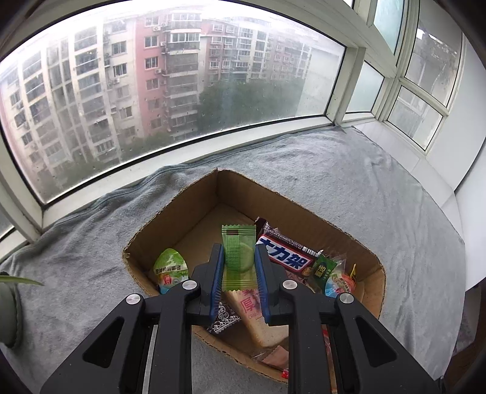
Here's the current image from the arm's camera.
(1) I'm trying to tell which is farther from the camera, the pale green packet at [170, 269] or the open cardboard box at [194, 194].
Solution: open cardboard box
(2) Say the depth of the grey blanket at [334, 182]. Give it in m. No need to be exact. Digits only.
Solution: 0.36
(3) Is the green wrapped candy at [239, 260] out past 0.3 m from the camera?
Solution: No.
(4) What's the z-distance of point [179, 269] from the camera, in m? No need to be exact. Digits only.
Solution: 0.17
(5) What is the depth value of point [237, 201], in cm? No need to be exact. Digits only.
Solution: 26
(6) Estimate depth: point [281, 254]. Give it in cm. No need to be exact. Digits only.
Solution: 17
